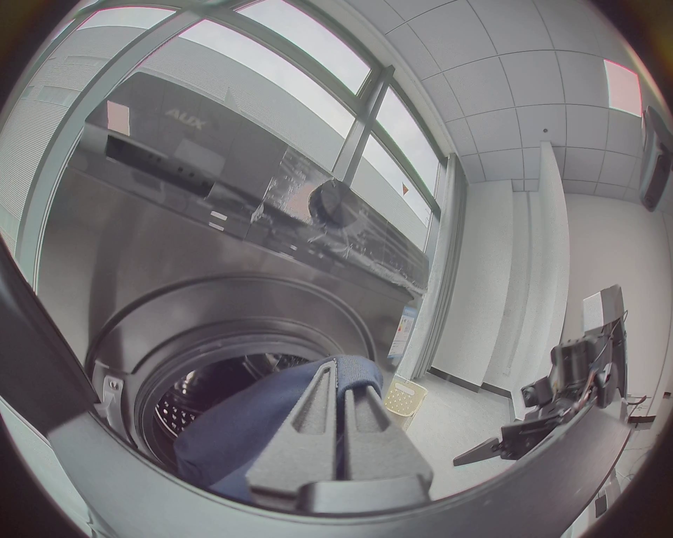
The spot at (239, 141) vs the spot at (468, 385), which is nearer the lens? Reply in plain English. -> Pretty sure it's the spot at (239, 141).
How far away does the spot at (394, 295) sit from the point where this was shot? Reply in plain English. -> It's 311 millimetres away.
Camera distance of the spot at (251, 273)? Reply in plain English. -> That's 171 millimetres.
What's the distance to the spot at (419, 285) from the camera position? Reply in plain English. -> The camera is 353 millimetres from the spot at (419, 285).
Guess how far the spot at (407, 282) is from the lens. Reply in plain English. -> I'd say 321 millimetres.
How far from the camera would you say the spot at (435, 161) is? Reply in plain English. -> About 2076 millimetres from the camera.
